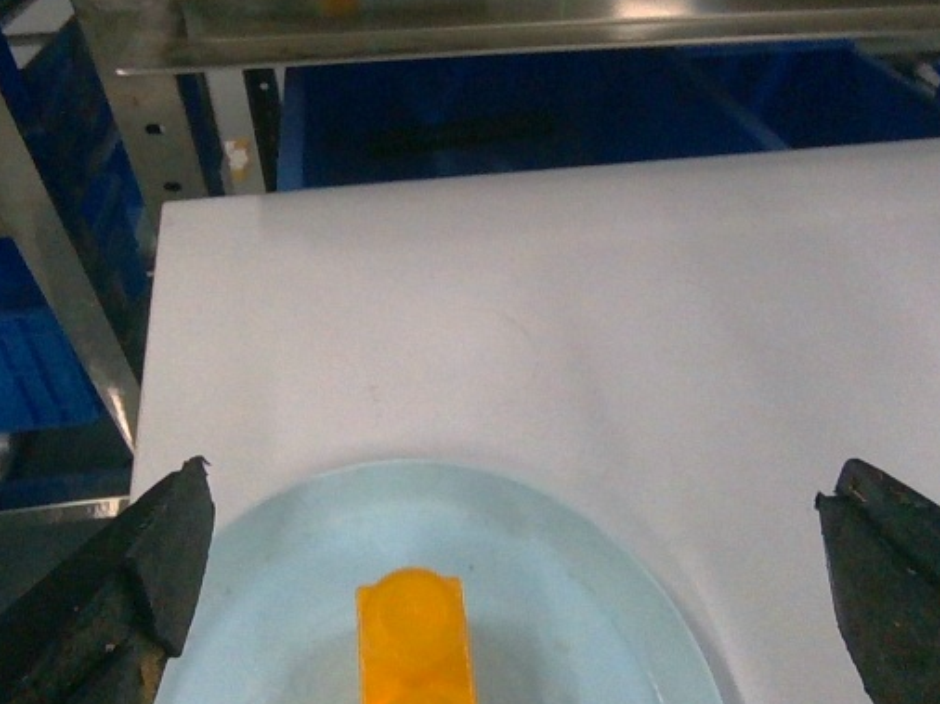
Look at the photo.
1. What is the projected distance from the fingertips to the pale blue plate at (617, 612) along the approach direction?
9.0 centimeters more.
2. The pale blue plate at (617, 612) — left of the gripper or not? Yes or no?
no
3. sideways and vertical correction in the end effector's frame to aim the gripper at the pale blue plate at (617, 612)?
The gripper should go 4.8 centimeters right and 13.6 centimeters down.
